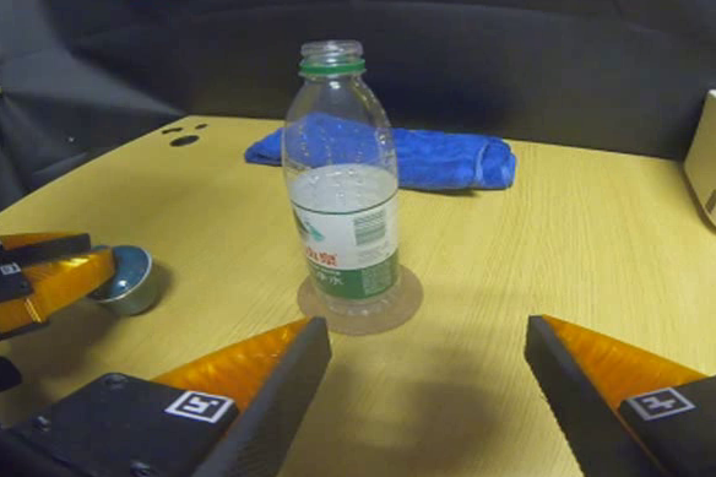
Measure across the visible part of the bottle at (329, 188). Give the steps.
Physical span ≈ 6.1 cm
Endpoints: (289, 193), (398, 180)
Apparent span = √((398 − 289)² + (193 − 180)²) = 110 px
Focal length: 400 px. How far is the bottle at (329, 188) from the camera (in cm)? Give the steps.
Depth = focal length × physical span / apparent span = 400 × 6.1 / 110 = 22.2 cm
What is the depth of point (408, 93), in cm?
57.2
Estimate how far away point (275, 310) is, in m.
0.288
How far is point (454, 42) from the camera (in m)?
0.499
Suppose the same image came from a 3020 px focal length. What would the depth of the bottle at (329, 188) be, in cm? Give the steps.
Depth = focal length × physical span / apparent span = 3020 × 6.1 / 110 = 167.5 cm
